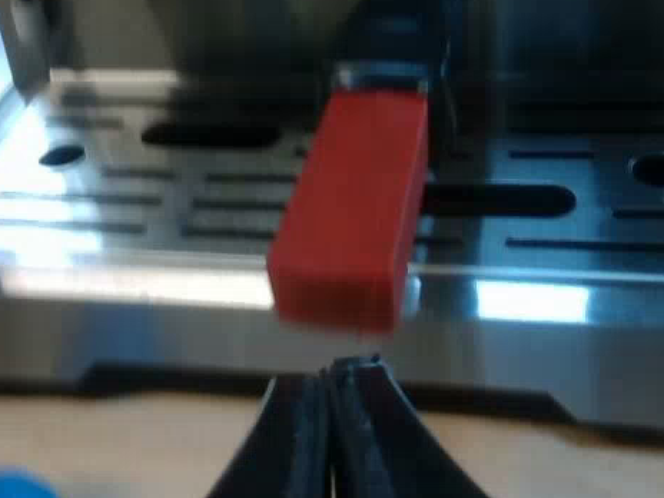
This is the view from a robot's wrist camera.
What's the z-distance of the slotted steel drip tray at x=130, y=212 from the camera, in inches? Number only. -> 12.3
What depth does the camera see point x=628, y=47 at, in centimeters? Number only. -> 33.5
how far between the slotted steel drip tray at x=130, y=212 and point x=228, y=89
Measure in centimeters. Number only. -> 8.4
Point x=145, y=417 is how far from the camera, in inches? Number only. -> 12.4
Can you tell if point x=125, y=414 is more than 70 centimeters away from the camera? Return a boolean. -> false
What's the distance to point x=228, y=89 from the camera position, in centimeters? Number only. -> 37.0
